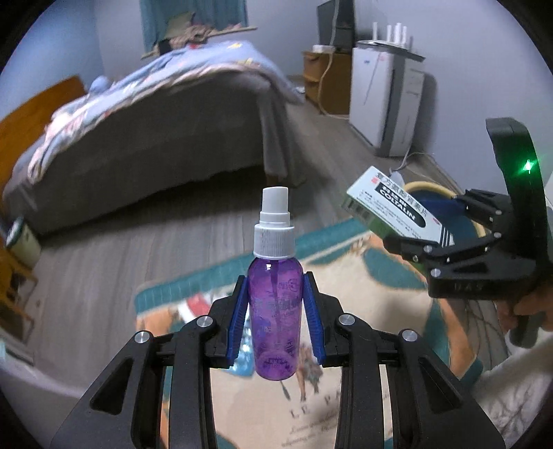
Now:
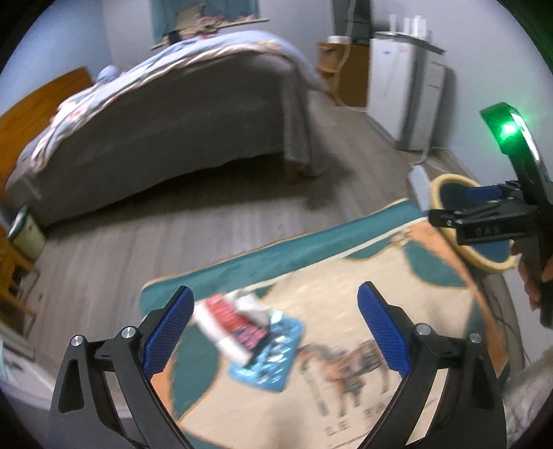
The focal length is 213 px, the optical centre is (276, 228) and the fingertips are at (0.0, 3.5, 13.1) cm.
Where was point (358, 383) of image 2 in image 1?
[317, 372]
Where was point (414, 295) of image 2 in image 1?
[372, 296]
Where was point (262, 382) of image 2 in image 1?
[234, 369]
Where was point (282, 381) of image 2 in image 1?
[251, 368]
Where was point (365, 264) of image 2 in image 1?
[326, 268]
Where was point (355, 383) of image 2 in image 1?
[314, 372]
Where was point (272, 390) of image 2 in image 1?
[243, 376]
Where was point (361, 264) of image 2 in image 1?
[322, 268]
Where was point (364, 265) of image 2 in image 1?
[325, 269]
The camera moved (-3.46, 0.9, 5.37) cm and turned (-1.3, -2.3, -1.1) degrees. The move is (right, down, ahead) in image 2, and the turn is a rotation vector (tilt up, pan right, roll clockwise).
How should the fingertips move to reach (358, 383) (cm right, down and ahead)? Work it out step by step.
Same point in image 1: (317, 372)
Lens distortion: too large to triangulate
Depth by eye ~ 19.1 cm
Right of the camera ~ 9.8 cm
Down from the camera ~ 18.5 cm
From the fingertips = (right, down, depth) - fingertips = (9.8, 18.5, 19.1) - (0.0, 3.5, 13.1) = (9.8, 15.0, 6.0) cm
If I closed now, would that point be between the fingertips? no
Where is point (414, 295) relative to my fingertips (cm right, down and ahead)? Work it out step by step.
Same point in image 1: (372, 296)
Lens distortion: too large to triangulate
Depth by eye ~ 24.7 cm
Right of the camera ~ 19.7 cm
Down from the camera ~ 9.6 cm
From the fingertips = (right, down, depth) - fingertips = (19.7, 9.6, 24.7) - (0.0, 3.5, 13.1) = (19.7, 6.1, 11.6) cm
If I closed now, would that point be between the fingertips? no
